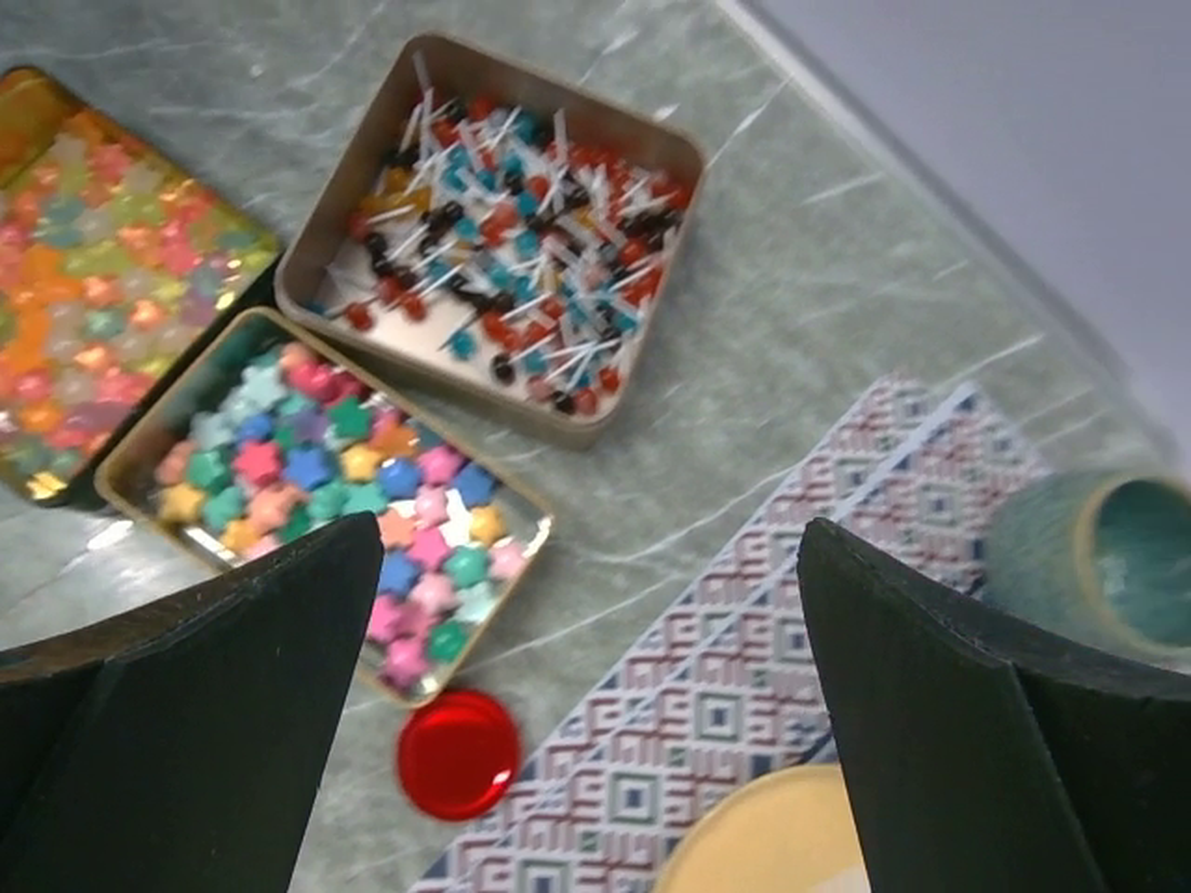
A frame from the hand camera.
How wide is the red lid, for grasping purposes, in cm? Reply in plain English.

6.0cm or so.

